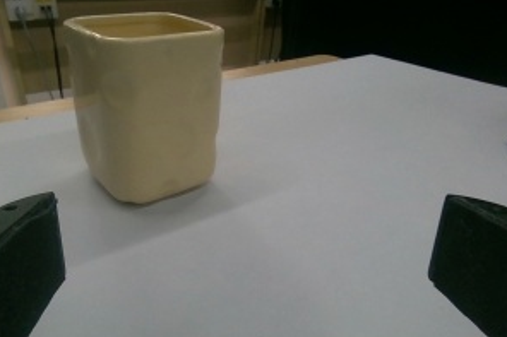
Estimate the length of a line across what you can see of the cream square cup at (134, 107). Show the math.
Physical size ≈ 9.5 cm
Edge pixels: (76, 107), (218, 107)
Size in pixels = 218 − 76 = 142 px
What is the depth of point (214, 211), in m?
0.263
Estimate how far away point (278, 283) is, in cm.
20.8
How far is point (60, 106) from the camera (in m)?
0.465
